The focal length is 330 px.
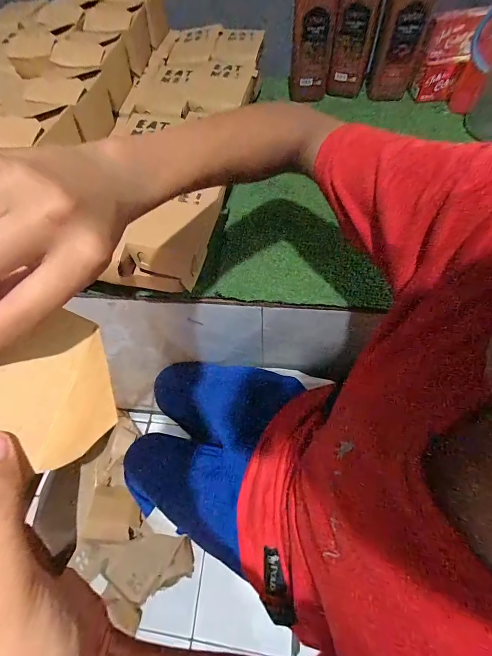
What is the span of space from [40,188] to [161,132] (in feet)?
1.48

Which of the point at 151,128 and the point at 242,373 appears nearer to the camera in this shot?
the point at 151,128

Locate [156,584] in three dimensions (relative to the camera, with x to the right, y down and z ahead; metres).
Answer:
(-0.287, 0.806, 1.148)

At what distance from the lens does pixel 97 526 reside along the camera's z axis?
45.64 inches

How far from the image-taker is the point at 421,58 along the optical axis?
1.951 feet

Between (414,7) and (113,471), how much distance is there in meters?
1.51

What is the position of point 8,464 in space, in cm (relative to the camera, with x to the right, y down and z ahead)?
(-9.9, 5.6, 14.4)

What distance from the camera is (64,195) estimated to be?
0.14 metres

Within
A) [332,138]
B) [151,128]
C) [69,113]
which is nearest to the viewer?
[332,138]

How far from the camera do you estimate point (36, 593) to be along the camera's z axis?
13.5 centimetres

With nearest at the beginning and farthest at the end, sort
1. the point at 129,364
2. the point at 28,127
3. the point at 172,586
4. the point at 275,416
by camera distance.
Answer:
the point at 28,127, the point at 275,416, the point at 172,586, the point at 129,364

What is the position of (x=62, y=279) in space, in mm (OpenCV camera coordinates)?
(-82, -22, 146)

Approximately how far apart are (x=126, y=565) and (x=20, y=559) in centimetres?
125.9

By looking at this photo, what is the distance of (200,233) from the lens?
0.40 m

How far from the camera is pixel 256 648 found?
44.29 inches

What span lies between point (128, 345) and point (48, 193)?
4.517 feet

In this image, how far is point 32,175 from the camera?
137mm

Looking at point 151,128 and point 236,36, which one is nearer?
point 151,128

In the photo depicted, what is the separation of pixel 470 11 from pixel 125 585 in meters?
1.68

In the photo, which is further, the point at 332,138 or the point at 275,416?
the point at 275,416

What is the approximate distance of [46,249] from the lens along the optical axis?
141mm

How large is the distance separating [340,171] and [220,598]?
4.397ft

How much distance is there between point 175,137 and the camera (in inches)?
20.17
